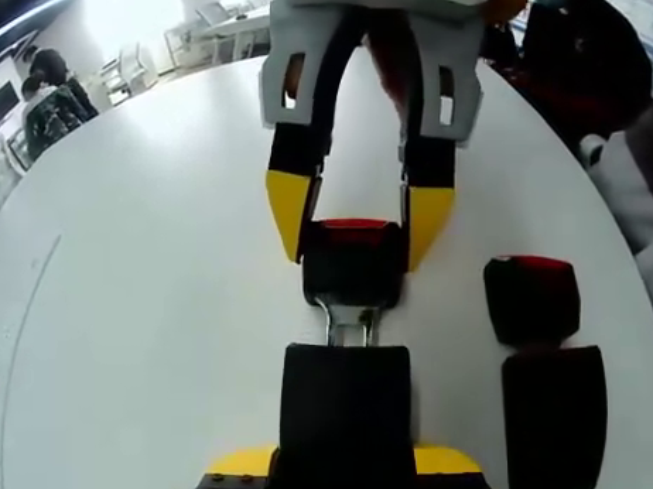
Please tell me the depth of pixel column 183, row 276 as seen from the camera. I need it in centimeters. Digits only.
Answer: 17.8
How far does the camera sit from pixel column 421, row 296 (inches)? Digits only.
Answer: 6.1
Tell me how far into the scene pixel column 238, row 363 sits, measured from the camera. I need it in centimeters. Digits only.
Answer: 14.0
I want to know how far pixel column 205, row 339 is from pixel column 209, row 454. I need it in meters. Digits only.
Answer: 0.062
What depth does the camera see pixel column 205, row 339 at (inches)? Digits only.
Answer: 5.9
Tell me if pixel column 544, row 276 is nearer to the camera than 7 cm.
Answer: no
